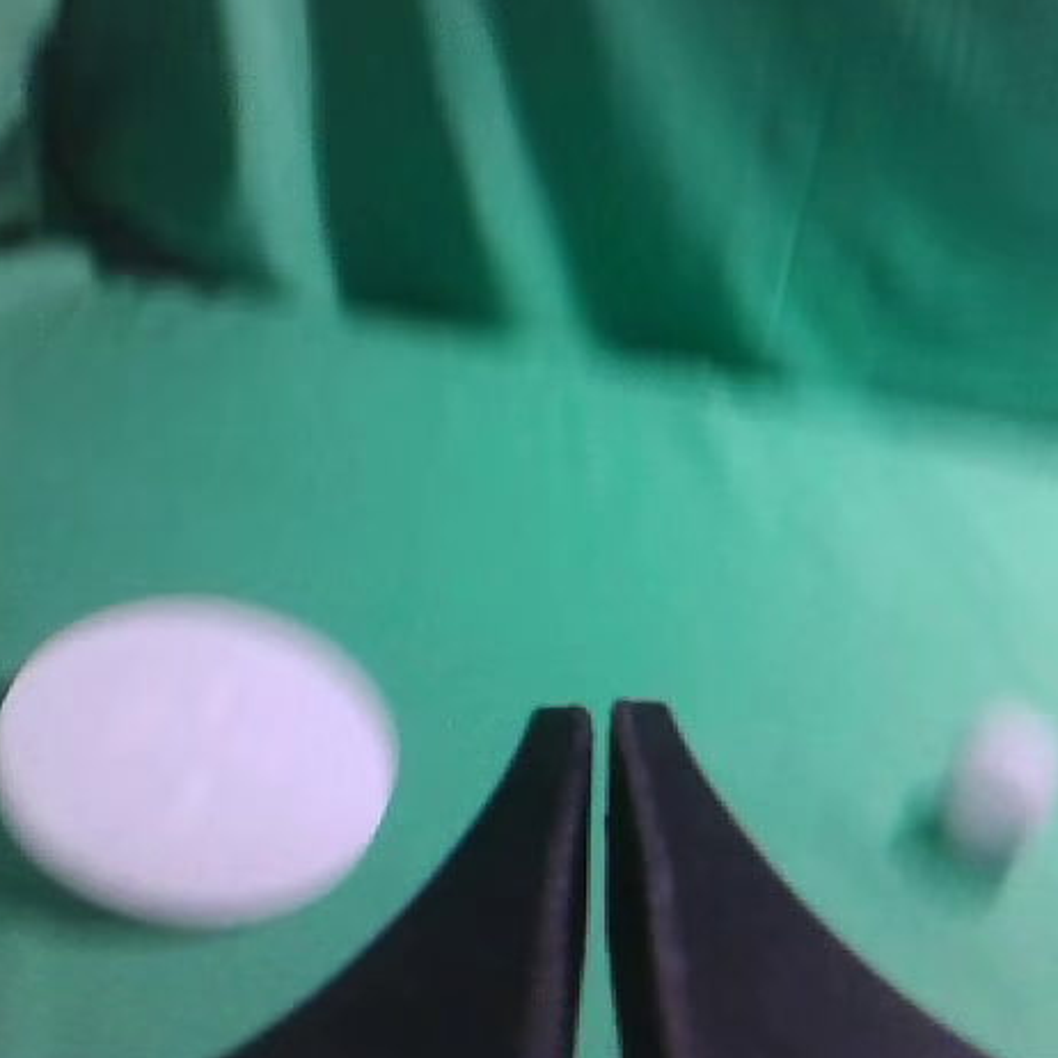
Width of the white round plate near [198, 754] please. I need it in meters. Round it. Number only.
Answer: 0.11
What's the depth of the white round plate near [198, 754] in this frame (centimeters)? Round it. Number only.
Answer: 33
